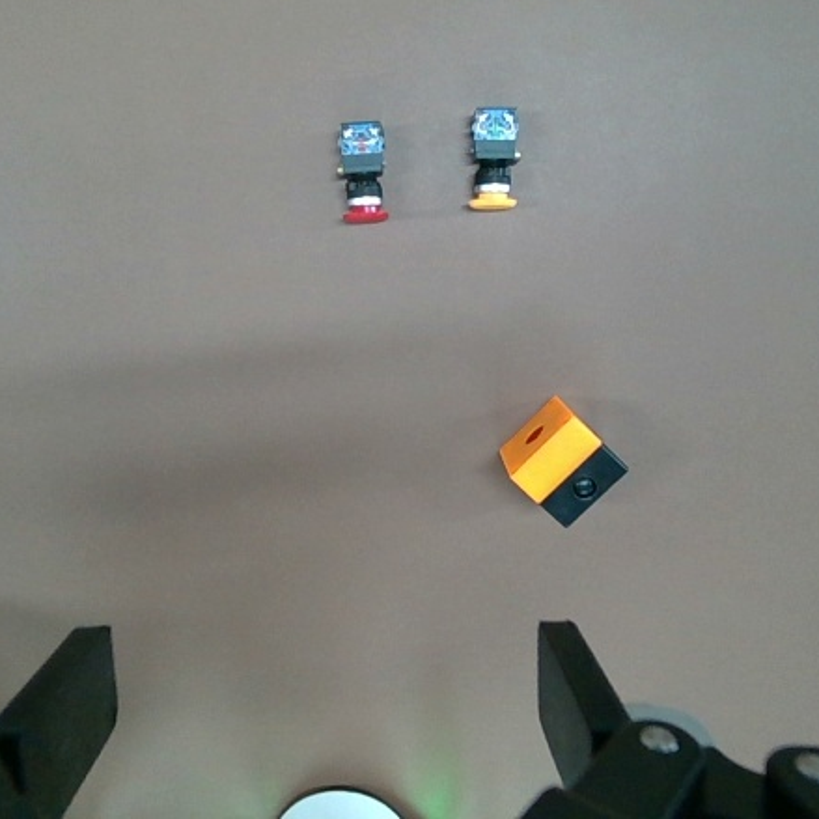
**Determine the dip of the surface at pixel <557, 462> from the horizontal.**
approx. 4°

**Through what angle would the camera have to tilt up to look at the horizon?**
approx. 75°

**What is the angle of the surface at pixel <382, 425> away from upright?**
approx. 90°

